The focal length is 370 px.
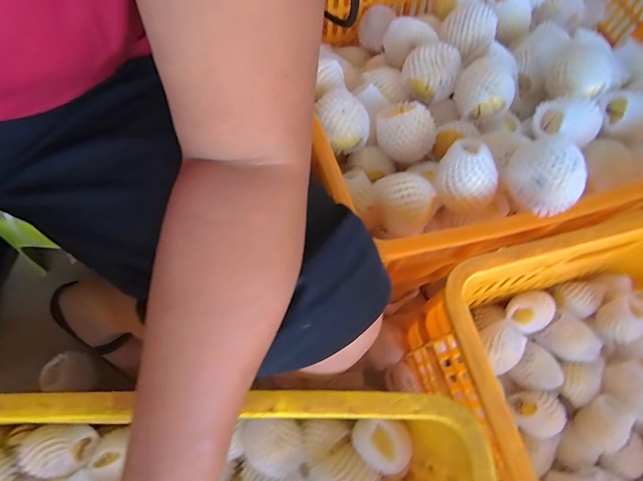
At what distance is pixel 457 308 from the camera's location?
0.307 metres

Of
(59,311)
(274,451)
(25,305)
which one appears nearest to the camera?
(274,451)

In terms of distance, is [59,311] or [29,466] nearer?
[29,466]

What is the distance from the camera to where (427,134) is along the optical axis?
407 mm

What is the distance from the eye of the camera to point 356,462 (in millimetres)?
385

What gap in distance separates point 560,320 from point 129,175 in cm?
55.0

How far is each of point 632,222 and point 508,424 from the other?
0.234 meters

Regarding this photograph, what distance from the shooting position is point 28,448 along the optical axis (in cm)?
40.8

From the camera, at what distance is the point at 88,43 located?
0.211 m

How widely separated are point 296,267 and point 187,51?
13.0 centimetres

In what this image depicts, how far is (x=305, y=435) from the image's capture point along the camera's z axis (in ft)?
1.349

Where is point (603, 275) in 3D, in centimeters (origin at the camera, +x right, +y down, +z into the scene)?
(41.7, 5.1, 52.4)

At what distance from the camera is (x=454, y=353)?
1.145 feet

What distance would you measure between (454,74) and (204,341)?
416mm

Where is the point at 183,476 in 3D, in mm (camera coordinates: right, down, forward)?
(-72, 124, 194)

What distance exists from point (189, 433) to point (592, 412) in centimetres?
53.4

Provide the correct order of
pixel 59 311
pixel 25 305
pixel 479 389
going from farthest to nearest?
pixel 25 305, pixel 59 311, pixel 479 389

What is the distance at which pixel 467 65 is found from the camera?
455 mm

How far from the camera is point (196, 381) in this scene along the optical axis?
8.08 inches

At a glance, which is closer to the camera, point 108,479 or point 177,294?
point 177,294

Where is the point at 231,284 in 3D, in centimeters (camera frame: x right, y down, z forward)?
(-5.0, 2.5, 21.0)

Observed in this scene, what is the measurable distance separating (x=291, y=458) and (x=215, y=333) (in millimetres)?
267

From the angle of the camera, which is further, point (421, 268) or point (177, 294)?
point (421, 268)
